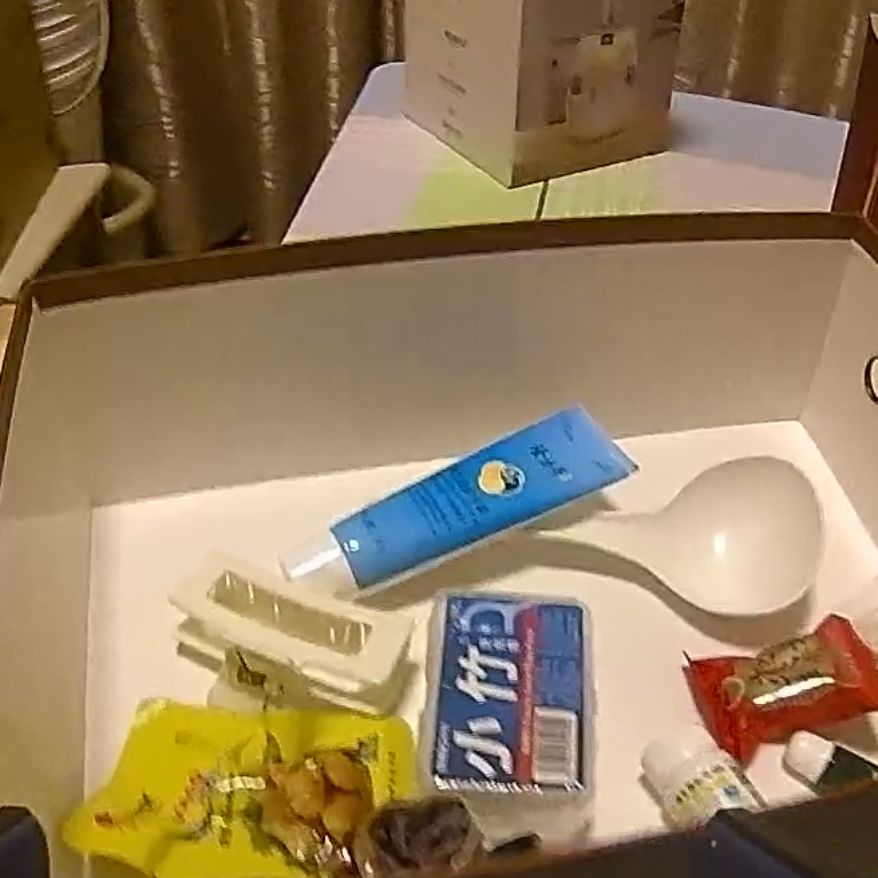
- Suppose the small bottle seen at (696, 782) is centered in the frame; which way should the camera turn to center the white clip instead, right or left? Format: JSON
- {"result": "left"}
- Which one is the better candidate to be covered up by placing the other over it, the white humidifier carton seen at (549, 26) or the blue floss case seen at (509, 715)? Format: JSON
- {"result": "the blue floss case"}
- For someone opposite the camera, to bring the red packet seen at (790, 688) closer to the blue tube, should I say move it to your left or right? Format: JSON
- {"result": "right"}
